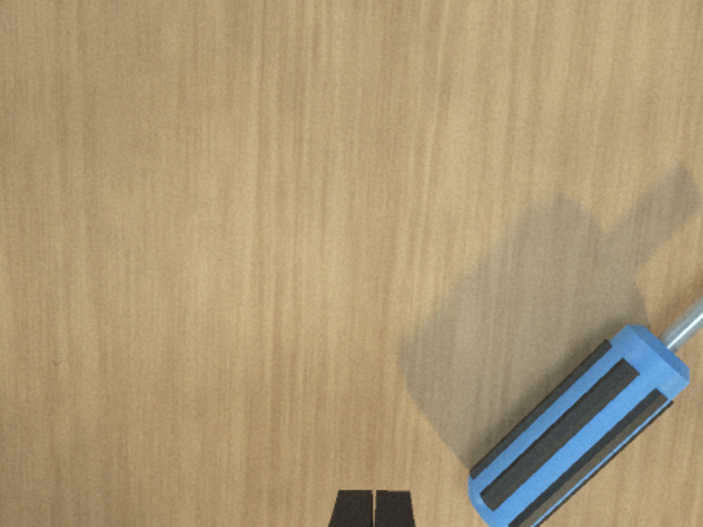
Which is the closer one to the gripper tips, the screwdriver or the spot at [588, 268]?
the screwdriver
